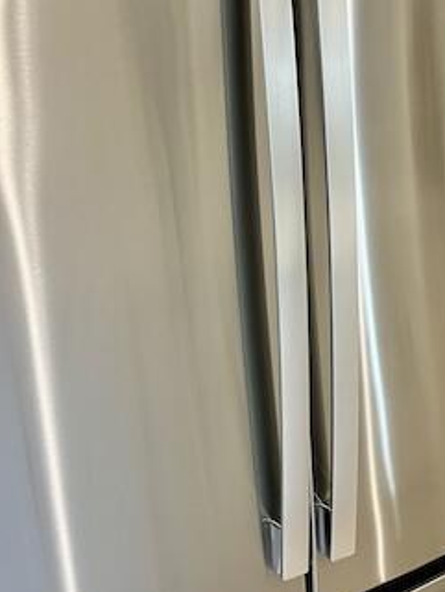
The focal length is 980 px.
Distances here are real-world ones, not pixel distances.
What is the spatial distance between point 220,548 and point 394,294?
353mm

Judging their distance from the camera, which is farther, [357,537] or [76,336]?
[357,537]

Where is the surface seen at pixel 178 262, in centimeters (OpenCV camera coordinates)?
(-4, -3, 100)

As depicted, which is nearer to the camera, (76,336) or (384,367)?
(76,336)

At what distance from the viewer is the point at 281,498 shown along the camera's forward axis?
3.57ft

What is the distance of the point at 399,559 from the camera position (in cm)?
125

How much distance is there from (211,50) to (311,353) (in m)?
0.35

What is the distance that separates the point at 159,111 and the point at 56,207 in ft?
0.45

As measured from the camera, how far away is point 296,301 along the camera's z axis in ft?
3.38

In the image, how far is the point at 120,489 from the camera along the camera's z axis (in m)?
1.02

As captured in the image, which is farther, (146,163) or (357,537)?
(357,537)

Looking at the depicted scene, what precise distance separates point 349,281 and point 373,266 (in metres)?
0.07

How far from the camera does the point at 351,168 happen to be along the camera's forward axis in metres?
1.05

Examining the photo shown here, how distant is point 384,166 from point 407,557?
0.51 meters

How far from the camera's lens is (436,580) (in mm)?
1302

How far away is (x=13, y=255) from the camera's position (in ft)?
3.03

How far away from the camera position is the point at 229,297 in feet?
3.38

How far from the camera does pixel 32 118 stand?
35.5 inches

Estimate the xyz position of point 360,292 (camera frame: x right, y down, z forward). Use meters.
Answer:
(0.16, 0.00, 1.12)

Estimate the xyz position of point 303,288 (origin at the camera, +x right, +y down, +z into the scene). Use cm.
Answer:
(9, -1, 103)

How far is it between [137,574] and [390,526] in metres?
0.35
